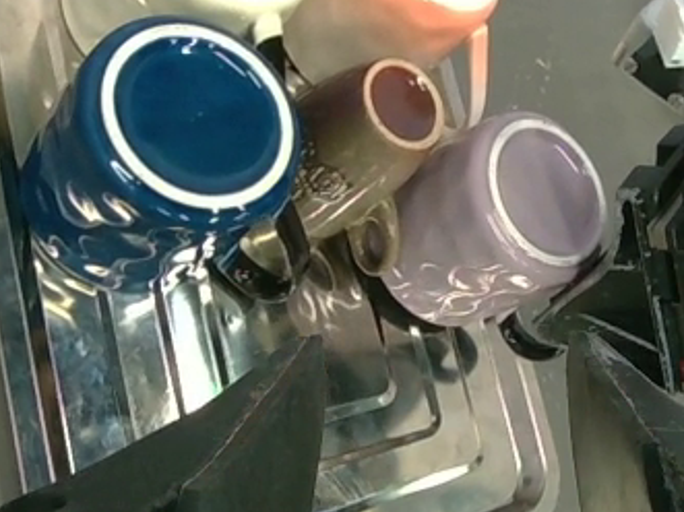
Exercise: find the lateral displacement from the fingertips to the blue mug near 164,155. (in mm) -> Left 94 mm
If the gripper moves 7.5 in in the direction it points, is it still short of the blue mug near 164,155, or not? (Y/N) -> N
